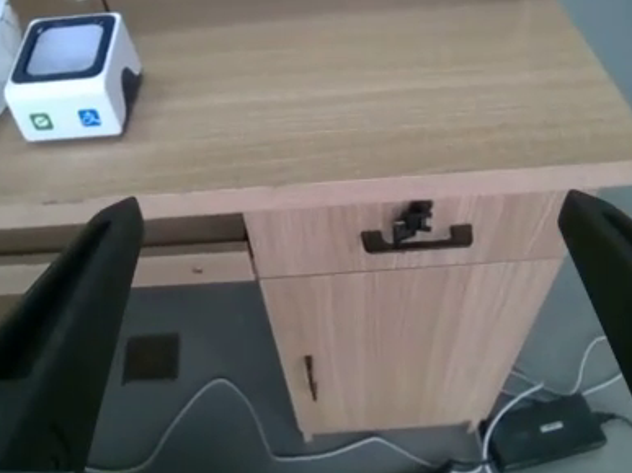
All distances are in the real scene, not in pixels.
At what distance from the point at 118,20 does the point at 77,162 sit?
0.456 ft

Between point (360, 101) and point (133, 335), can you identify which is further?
point (133, 335)

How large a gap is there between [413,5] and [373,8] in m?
0.048

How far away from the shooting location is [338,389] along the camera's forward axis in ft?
2.715

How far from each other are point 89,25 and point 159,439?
0.814 metres

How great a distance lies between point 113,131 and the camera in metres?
0.493

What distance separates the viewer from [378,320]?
0.662m

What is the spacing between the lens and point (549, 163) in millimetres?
455

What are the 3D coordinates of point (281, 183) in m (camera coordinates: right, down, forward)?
(-0.029, -0.045, 0.455)

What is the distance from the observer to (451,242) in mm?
518

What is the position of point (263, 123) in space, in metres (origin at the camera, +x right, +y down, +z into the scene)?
(-0.050, -0.108, 0.508)

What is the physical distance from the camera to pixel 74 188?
0.470 m

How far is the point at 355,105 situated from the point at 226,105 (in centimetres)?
12.7

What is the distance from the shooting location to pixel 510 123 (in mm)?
489

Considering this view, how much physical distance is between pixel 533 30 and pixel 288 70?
0.882ft

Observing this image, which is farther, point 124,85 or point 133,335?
point 133,335

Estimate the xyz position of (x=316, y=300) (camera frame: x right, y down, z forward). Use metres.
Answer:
(0.000, 0.074, 0.611)

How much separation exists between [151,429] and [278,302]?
0.620m

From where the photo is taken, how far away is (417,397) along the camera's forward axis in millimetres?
888

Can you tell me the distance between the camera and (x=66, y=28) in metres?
0.505
